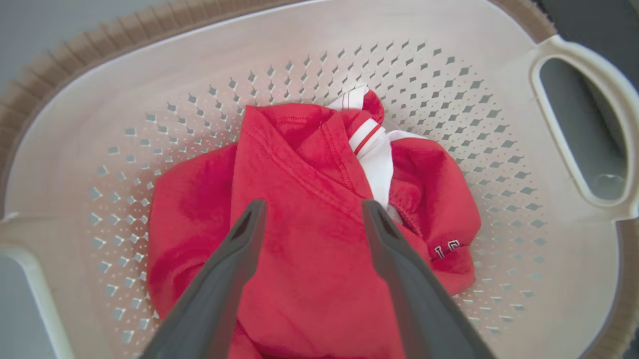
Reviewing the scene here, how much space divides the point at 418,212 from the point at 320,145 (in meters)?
0.10

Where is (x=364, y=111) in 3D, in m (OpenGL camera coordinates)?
(0.038, 0.049, -0.202)

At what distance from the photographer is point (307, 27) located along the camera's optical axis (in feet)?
0.39

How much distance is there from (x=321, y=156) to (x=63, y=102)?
0.14 metres

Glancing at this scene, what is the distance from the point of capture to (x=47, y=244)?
0.09m

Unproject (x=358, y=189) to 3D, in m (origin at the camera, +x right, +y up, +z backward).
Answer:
(0.029, -0.013, -0.174)

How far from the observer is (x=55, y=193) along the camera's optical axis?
0.09m

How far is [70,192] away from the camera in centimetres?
10.0

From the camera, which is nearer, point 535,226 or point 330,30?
point 330,30

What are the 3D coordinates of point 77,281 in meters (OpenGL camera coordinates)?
(-0.103, -0.047, -0.098)

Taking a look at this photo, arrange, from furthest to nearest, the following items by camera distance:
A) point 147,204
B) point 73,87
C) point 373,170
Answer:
point 373,170, point 147,204, point 73,87

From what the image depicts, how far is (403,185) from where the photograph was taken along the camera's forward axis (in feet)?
0.64

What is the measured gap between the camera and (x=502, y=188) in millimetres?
180

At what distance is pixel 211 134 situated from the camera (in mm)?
159

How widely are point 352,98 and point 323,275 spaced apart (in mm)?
135

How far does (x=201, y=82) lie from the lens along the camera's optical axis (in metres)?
0.12

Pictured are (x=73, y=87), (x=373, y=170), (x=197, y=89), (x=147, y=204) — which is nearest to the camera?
(x=73, y=87)

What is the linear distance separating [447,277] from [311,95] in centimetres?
16.7

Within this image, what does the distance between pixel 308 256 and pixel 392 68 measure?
146mm

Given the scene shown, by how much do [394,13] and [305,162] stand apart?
0.10m

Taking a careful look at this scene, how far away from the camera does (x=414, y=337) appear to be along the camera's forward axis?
63 mm

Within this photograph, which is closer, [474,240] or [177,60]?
[177,60]

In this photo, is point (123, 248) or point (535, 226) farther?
point (535, 226)
